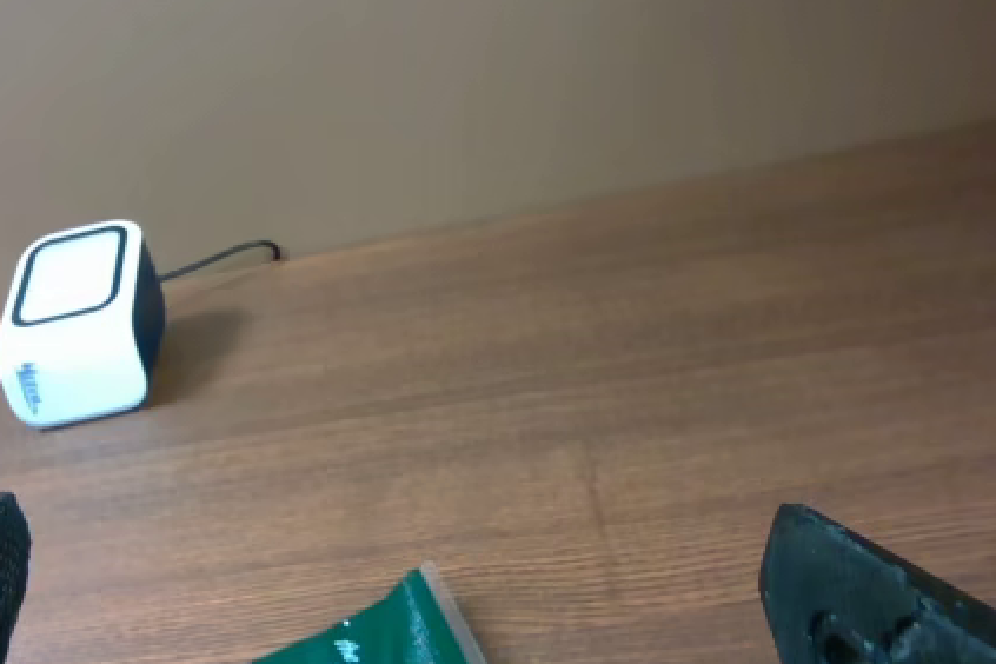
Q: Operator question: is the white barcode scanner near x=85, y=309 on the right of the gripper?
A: no
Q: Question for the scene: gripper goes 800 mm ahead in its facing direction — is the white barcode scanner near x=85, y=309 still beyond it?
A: no
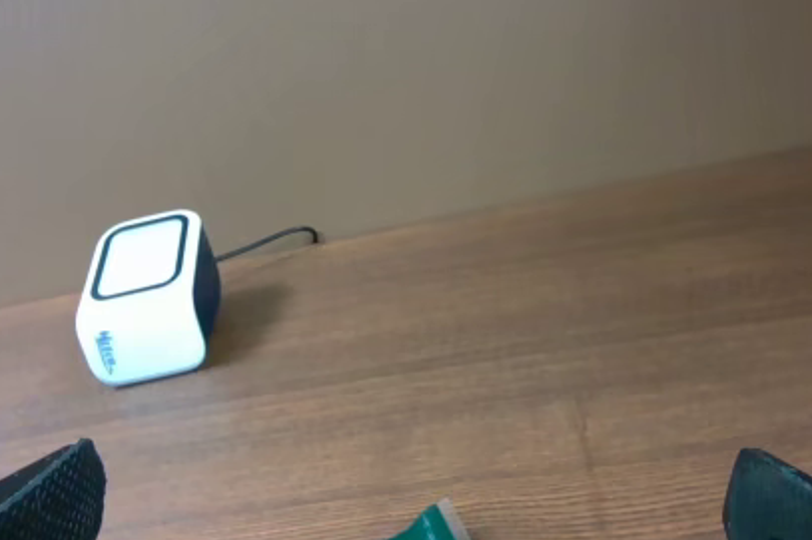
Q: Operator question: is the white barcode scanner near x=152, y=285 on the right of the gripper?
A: no
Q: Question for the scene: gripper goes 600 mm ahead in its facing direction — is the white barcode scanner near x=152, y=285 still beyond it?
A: no
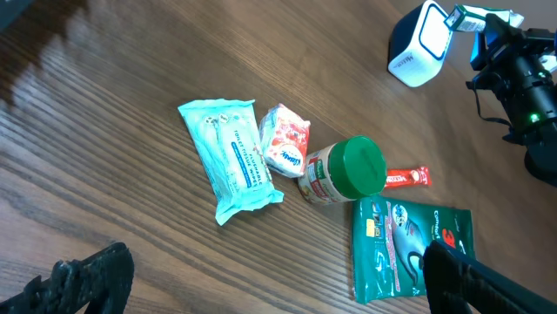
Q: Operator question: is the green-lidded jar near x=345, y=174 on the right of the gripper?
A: yes
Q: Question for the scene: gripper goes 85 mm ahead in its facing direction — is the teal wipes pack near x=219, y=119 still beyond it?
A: yes
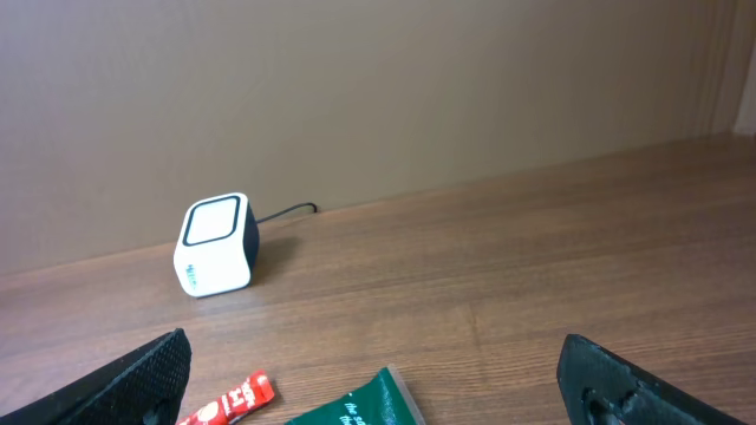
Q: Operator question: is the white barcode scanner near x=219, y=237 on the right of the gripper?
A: no
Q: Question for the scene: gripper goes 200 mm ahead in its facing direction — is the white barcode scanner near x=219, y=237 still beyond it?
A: yes
